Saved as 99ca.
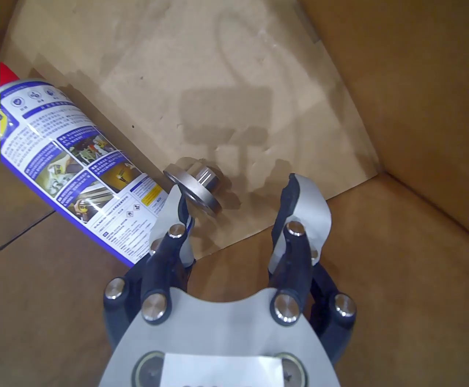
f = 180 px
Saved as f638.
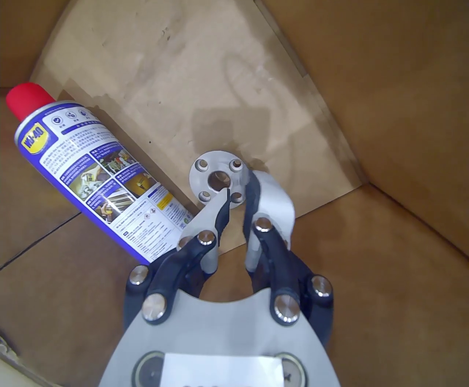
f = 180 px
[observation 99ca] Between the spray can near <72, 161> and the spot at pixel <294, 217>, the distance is 13 cm.
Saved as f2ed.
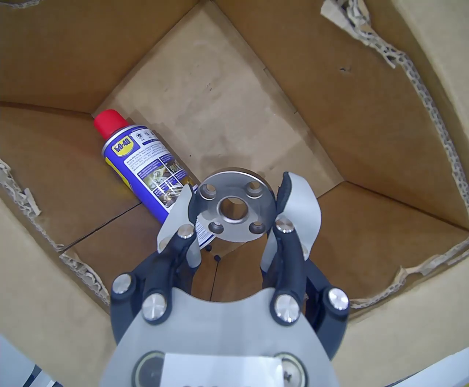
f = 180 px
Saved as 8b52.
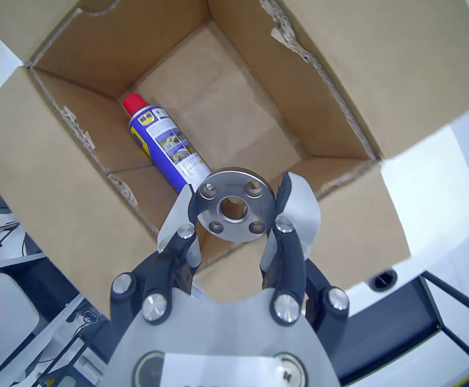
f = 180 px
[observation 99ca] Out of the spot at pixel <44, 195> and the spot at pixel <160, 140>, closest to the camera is the spot at pixel <44, 195>.
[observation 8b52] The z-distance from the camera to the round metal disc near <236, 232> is 12 cm.
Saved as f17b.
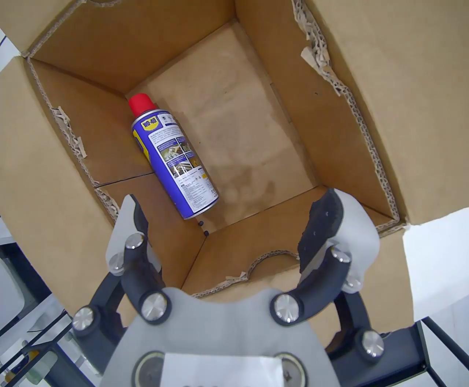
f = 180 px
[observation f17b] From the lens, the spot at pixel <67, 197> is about 16 cm away.
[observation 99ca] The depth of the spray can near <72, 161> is 11 cm.
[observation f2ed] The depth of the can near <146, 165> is 19 cm.
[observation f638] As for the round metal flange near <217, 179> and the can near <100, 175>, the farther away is the round metal flange.
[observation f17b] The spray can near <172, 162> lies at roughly 24 cm from the camera.
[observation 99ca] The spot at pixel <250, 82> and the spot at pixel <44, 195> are 16 cm apart.
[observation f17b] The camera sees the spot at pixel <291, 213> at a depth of 24 cm.
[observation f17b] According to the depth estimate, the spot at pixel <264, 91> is 26 cm from the camera.
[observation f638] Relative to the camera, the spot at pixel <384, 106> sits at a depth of 7 cm.
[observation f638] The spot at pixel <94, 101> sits 16 cm from the camera.
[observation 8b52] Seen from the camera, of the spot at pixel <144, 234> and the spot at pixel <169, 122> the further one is the spot at pixel <169, 122>.
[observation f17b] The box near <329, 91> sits 13 cm from the camera.
